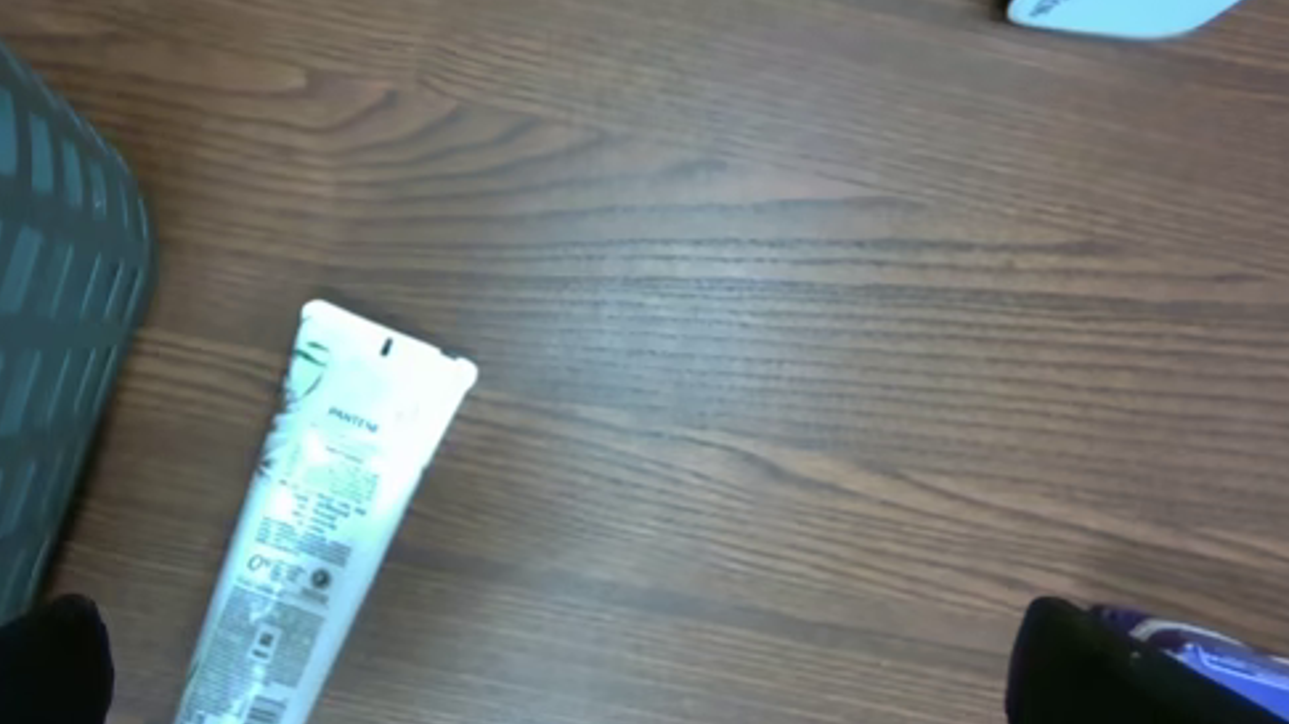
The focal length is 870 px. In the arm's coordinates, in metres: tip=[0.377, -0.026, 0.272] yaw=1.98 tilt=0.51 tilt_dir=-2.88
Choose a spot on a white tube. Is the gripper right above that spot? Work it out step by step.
White tube: pixel (372, 388)
Spot straight below the gripper: (488, 446)
Error right in the image ~ -0.048 m
Error up in the image ~ 0.025 m
Image right, in the arm's axes = (cos(yaw), sin(yaw)) = (cos(1.98), sin(1.98)) = (-0.398, 0.917)
Image up, in the arm's axes = (-sin(yaw), cos(yaw)) = (-0.917, -0.398)
Move = error right * image right + error up * image up = -0.048 * (-0.398, 0.917) + 0.025 * (-0.917, -0.398) = (-0.004, -0.054) m
New position = tip + move = (0.377, -0.026) + (-0.004, -0.054) = (0.373, -0.080) m
Length of the move = sqrt((-0.004)**2 + (-0.054)**2) = 0.054 m
Lined up (within 0.02 m)? 0.054 >= 0.02, so no
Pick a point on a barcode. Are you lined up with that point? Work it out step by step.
Barcode: pixel (261, 722)
Spot straight below the gripper: (488, 446)
Error right in the image ~ -0.084 m
Error up in the image ~ -0.102 m
Image right, in the arm's axes = (cos(yaw), sin(yaw)) = (cos(1.98), sin(1.98)) = (-0.398, 0.917)
Image up, in the arm's axes = (-sin(yaw), cos(yaw)) = (-0.917, -0.398)
Move = error right * image right + error up * image up = -0.084 * (-0.398, 0.917) + (-0.102) * (-0.917, -0.398) = (0.127, -0.036) m
New position = tip + move = (0.377, -0.026) + (0.127, -0.036) = (0.504, -0.062) m
Length of the move = sqrt(0.127**2 + (-0.036)**2) = 0.132 m
Lined up (within 0.02 m)? 0.132 >= 0.02, so no
